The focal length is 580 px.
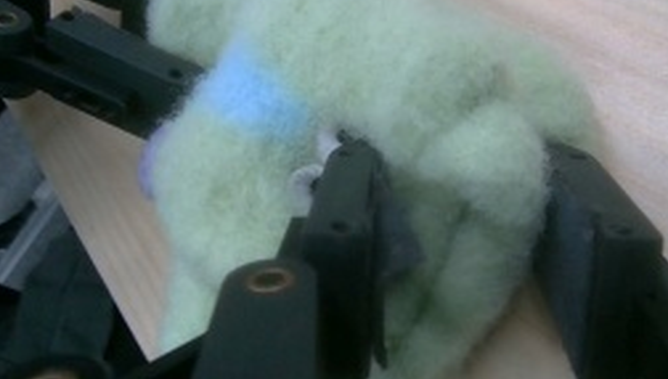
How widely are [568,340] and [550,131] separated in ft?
0.114

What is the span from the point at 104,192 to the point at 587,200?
164 millimetres

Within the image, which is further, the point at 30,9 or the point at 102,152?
the point at 102,152

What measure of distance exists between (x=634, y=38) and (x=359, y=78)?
0.214 ft

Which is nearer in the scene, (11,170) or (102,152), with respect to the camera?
(102,152)

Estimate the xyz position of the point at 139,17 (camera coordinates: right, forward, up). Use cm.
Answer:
(-5.2, 16.0, 4.7)

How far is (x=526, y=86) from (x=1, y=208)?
1.676 meters

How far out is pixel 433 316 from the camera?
0.090m

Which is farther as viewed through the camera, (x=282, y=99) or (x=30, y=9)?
(x=30, y=9)

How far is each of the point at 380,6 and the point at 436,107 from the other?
1.9 cm

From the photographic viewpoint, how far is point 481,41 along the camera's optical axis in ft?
0.282

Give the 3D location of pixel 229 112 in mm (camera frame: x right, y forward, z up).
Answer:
(-17, 96, 13)

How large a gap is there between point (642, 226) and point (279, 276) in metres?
0.045

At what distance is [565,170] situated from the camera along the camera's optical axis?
0.083m

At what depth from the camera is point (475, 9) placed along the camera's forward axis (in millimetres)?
137

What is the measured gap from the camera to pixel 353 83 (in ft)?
0.291

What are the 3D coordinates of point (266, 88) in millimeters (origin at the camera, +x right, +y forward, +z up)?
(-11, 95, 16)

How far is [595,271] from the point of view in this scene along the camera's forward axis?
2.71 inches

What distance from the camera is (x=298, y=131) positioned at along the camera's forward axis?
95 mm

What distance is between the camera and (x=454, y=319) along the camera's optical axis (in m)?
0.089

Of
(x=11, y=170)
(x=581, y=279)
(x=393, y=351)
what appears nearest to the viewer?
(x=581, y=279)

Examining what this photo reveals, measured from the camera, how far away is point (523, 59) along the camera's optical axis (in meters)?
0.092

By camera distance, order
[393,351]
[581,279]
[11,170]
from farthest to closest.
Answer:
[11,170] → [393,351] → [581,279]
